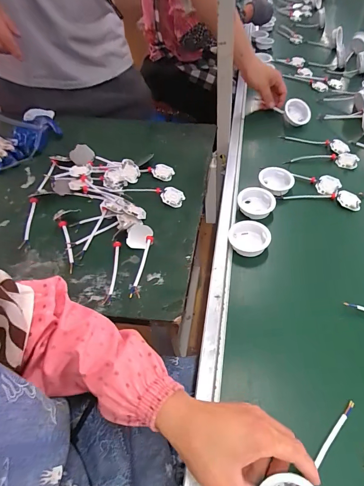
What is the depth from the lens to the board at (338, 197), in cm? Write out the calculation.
Edges: (282, 196), (360, 209)
True size parallel to the image plane ≈ 16.4 cm
Size in the image = sqrt((360 - 282)^2 + (209 - 196)^2) = 79 px
Focal length ≈ 300 px
Depth = focal length * true size / size in the image = 300 * 16.4 / 79 = 62.3 cm
